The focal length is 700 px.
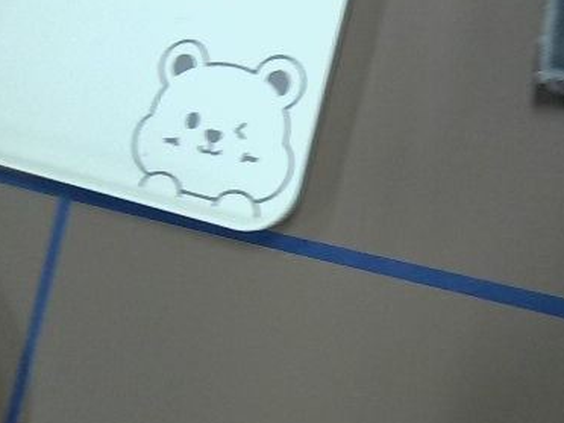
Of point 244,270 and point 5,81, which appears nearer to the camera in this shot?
point 244,270

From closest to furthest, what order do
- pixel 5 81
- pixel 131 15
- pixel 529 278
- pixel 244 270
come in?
pixel 529 278 < pixel 244 270 < pixel 131 15 < pixel 5 81

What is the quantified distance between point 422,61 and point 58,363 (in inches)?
11.58

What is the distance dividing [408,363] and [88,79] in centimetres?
27.1

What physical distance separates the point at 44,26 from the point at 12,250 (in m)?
0.150

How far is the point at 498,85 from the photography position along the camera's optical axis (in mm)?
371

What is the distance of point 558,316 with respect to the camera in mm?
339

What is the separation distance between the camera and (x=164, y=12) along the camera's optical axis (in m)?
0.449

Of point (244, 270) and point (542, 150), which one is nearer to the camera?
point (542, 150)

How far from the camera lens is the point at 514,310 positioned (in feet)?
1.143

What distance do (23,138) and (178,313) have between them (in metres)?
0.163

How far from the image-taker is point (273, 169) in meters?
0.403

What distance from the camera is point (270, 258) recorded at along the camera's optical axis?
1.355 feet

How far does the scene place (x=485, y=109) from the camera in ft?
1.223

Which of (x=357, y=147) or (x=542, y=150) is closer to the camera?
(x=542, y=150)

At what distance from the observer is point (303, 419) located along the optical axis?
38.3 centimetres

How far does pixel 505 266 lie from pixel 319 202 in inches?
4.38

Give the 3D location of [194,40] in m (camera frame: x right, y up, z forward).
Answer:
(-0.052, 0.103, 0.438)

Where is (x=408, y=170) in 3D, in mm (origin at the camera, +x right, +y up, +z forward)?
(71, 23, 391)

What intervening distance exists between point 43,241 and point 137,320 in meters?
0.090

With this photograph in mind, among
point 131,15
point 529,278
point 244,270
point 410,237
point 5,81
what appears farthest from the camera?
point 5,81

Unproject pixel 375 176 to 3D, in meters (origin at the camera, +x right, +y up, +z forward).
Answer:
(0.053, 0.020, 0.398)

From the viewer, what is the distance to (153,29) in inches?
17.76
